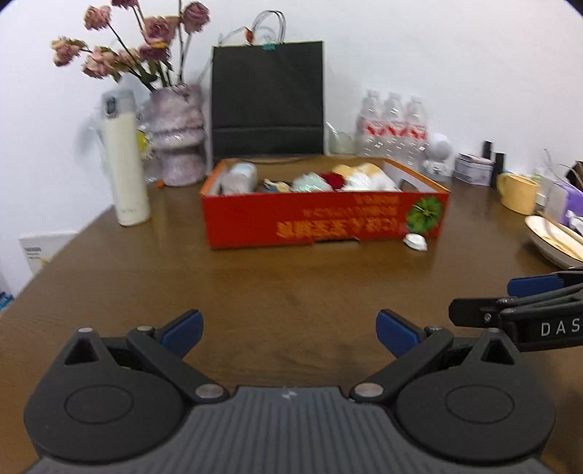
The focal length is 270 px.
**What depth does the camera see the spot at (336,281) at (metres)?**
0.274 m.

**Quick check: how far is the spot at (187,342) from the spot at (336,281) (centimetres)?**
That's roughly 18.5 cm.

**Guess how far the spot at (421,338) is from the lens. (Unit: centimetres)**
Depth: 9.3 cm.

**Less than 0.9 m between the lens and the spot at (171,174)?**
yes

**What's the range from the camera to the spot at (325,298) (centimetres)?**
The camera is 25.2 cm from the spot at (325,298).

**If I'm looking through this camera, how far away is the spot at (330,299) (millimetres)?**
Somewhere near 249 mm.

